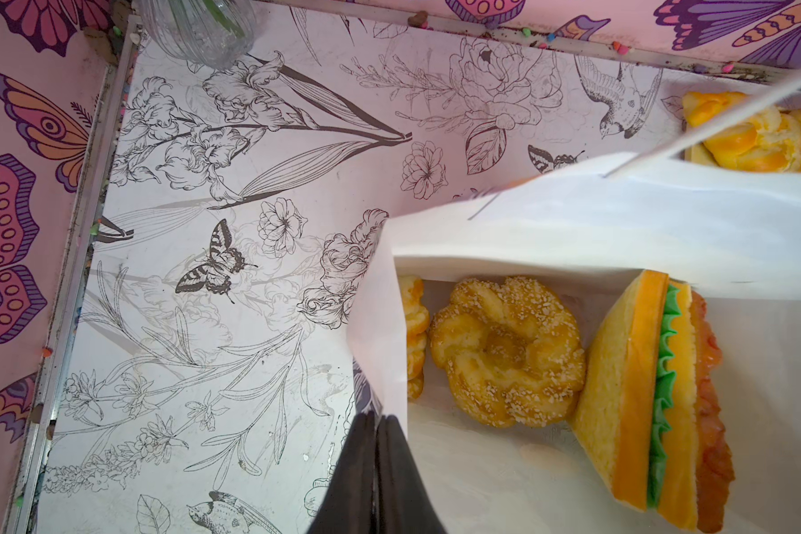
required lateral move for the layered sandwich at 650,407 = right
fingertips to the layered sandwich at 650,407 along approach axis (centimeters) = 6
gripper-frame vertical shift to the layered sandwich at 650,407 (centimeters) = 7 down
